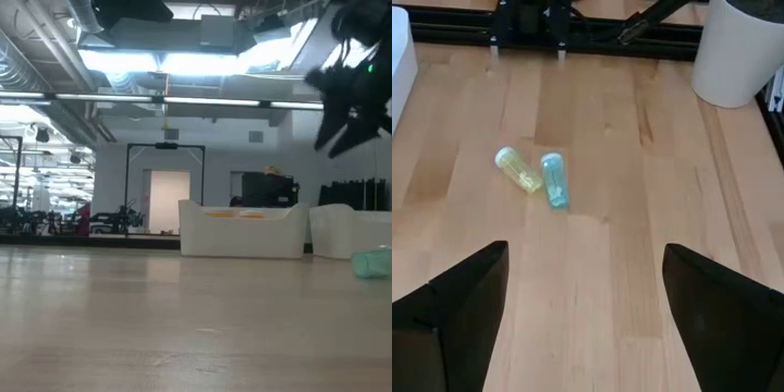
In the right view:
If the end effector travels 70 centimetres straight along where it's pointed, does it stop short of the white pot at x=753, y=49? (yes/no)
No.

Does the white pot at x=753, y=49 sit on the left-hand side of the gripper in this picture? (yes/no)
No.

